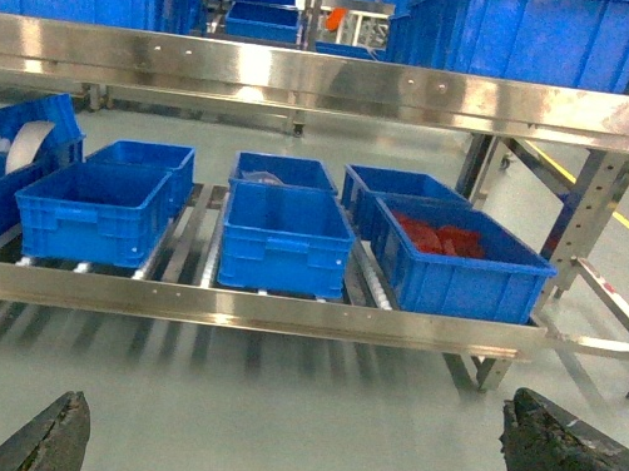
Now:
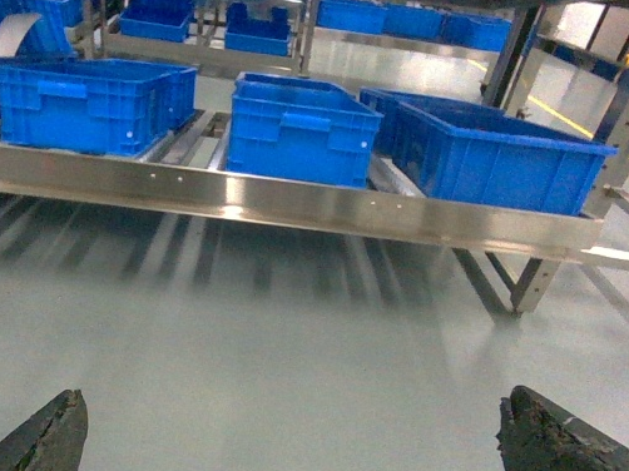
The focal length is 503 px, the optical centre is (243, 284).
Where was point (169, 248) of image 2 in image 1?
[169, 330]
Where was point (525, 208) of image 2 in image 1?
[480, 316]
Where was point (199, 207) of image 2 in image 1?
[194, 314]
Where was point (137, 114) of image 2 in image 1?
[141, 232]
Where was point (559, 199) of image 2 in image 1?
[509, 310]
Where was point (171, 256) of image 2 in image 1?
[171, 336]
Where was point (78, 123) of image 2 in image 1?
[89, 240]
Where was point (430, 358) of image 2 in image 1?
[399, 443]
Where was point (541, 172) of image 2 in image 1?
[492, 289]
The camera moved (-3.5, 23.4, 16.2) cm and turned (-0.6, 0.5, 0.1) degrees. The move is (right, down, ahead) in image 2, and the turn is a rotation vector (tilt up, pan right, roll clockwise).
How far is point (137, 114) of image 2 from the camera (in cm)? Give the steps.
Match in image 1: (141, 232)
Lens distortion: small
Without the rotation = (141, 232) rotated by (0.6, -0.5, -0.1) degrees = (136, 227)
Shift in y = 227 - 114 = 113 px
Pixels from centre = 227 - 284 = -57 px
Depth = (focal length · move down - pixels from centre · move ahead) / shift = (503 · 23.4 - (-57) · 16.2) / 113 = (11770.2 - (-923.4)) / 113 = 12693.6 / 113 = 112.3 cm
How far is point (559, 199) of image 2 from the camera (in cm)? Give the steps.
Match in image 1: (509, 310)
Lens distortion: small
Without the rotation = (509, 310) rotated by (0.6, -0.5, -0.1) degrees = (503, 304)
Shift in y = 304 - 199 = 105 px
Pixels from centre = 304 - 284 = 20 px
Depth = (focal length · move down - pixels from centre · move ahead) / shift = (503 · 23.4 - 20 · 16.2) / 105 = (11770.2 - 324) / 105 = 11446.2 / 105 = 109.0 cm
